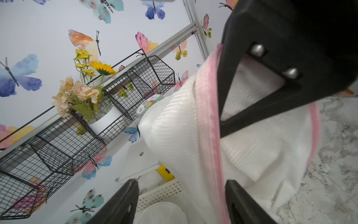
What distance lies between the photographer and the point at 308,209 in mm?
291

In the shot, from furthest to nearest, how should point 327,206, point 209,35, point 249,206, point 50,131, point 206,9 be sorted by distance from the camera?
point 209,35
point 206,9
point 50,131
point 327,206
point 249,206

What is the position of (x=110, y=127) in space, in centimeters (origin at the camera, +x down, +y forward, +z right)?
(3.8, 37.7, -21.2)

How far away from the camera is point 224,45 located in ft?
0.213

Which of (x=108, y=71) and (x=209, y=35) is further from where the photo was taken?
(x=209, y=35)

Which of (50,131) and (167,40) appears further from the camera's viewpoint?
(167,40)

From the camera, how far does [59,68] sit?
41.2cm

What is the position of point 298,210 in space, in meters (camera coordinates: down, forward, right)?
(0.213, 0.297, 0.280)

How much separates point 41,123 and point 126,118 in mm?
265

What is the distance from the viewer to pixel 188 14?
0.659 m

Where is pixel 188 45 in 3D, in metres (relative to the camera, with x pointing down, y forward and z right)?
(-0.358, 0.697, 0.042)

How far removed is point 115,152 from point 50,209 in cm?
27.2

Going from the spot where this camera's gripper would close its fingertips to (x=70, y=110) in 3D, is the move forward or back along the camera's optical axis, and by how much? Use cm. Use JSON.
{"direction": "forward", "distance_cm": 23.7}

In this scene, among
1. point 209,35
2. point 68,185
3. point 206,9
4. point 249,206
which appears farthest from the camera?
point 209,35

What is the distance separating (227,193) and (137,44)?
0.605m

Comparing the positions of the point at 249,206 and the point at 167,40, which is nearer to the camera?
the point at 249,206

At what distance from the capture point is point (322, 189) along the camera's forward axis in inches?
11.96

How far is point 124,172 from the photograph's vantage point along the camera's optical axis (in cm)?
41.6

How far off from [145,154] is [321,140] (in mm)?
552

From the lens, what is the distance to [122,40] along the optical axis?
507mm

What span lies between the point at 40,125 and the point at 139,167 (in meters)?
0.320

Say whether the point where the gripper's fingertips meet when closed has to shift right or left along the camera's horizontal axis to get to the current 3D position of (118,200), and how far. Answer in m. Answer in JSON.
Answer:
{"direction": "left", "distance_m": 0.035}

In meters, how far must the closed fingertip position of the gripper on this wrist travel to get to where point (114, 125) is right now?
0.355

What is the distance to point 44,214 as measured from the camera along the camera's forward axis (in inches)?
17.87

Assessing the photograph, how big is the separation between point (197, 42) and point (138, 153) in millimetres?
639

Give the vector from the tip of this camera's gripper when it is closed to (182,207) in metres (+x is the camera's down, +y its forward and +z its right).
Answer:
(0.232, 0.314, 0.004)

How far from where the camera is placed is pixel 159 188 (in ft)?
1.337
